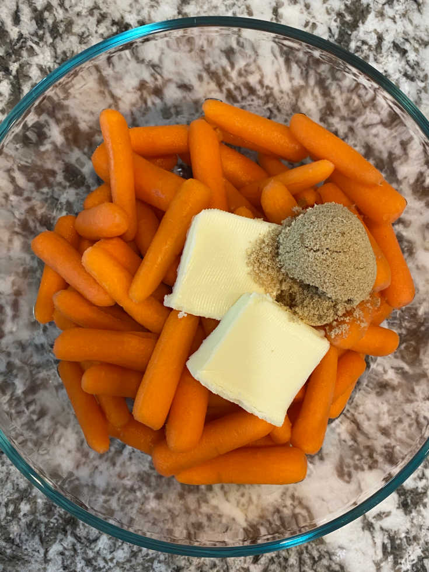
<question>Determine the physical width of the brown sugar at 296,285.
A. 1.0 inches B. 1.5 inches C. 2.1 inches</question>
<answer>C</answer>
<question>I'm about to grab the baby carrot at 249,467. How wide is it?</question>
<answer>0.6 inches</answer>
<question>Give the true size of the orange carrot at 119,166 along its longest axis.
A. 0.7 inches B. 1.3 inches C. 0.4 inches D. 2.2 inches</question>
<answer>D</answer>
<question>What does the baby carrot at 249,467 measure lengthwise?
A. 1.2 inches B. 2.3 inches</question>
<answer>B</answer>
